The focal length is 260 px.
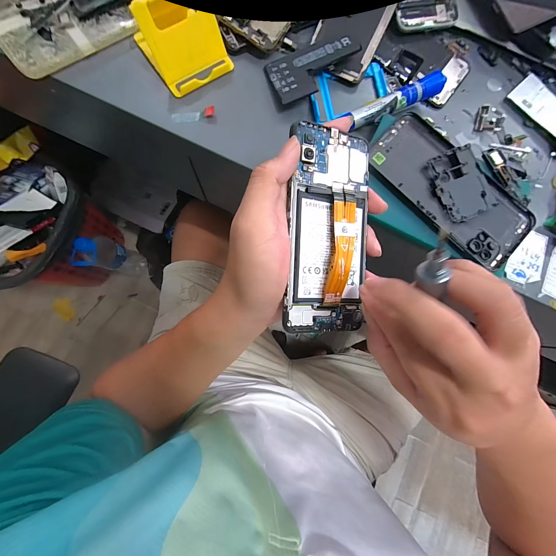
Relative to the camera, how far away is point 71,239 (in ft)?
2.070

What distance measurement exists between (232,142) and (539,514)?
1.408 feet

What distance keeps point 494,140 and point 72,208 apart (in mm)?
790

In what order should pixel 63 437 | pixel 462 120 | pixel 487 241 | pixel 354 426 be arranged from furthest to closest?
pixel 354 426 > pixel 462 120 > pixel 487 241 > pixel 63 437

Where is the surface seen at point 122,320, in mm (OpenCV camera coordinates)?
(-503, 137, 845)

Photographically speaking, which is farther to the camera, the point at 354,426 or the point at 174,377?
the point at 354,426

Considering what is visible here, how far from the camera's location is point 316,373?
19.97 inches

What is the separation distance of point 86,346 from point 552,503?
1.106 m

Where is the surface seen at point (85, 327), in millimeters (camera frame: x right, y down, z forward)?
(-662, 170, 896)

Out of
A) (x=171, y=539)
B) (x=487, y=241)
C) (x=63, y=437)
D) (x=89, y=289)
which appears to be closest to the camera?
(x=171, y=539)

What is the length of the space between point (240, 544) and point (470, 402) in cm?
19.3

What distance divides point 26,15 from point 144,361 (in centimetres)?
35.7

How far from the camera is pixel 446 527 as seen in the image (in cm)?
85.0

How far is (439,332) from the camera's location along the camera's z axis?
0.135 metres

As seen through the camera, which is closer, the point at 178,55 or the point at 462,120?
the point at 178,55

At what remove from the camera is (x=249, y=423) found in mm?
319

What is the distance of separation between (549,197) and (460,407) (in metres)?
0.285

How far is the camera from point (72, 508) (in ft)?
0.526

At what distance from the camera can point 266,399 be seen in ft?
1.215

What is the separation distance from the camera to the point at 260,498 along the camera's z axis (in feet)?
0.809

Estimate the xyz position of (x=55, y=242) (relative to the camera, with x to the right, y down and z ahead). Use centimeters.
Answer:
(-50.1, -8.1, 58.6)

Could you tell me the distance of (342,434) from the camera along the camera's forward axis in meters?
0.444

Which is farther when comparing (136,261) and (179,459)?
(136,261)
